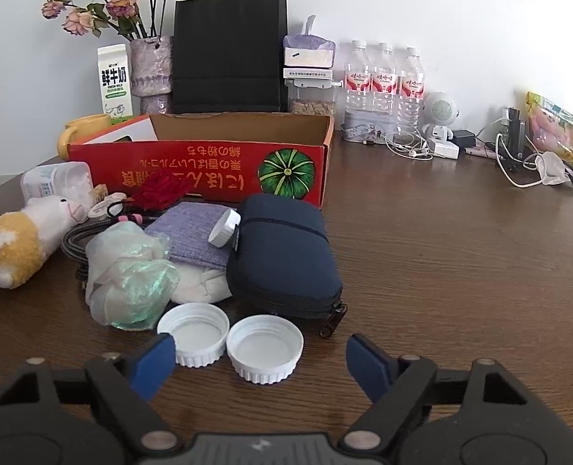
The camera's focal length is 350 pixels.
As seen in the photo, which lies farther from the camera: the spot at (x=154, y=297) or the spot at (x=116, y=212)? Return JSON.

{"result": "spot at (x=116, y=212)"}

Depth estimate for the spot at (x=556, y=217), please. Use cm. Return JSON.

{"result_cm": 41.7}

How far does the camera sit from the spot at (x=508, y=247) in cm? Return JSON.

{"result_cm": 32.1}

